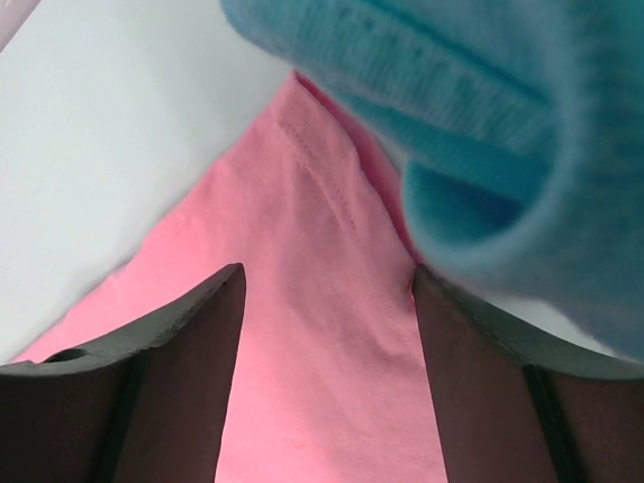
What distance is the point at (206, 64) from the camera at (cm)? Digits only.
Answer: 19.3
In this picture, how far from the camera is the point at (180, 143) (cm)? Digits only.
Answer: 21.1
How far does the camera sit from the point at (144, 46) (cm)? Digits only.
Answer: 20.4
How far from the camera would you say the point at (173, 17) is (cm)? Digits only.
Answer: 19.3
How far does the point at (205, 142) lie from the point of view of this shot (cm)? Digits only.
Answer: 20.5
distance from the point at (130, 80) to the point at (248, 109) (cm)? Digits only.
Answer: 7.3
